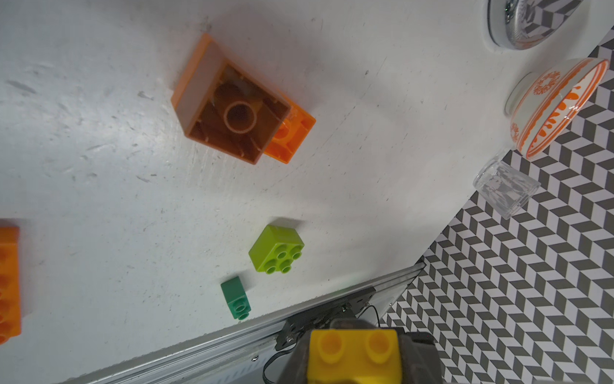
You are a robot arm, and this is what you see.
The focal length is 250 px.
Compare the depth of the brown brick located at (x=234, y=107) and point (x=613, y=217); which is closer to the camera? brown brick located at (x=234, y=107)
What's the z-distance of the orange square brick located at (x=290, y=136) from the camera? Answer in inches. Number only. 6.4
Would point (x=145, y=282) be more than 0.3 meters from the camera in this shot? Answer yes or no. No.
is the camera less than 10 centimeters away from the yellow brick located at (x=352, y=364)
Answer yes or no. Yes.
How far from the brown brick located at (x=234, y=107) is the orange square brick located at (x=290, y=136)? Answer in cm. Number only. 5.2
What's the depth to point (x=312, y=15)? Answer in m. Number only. 0.130
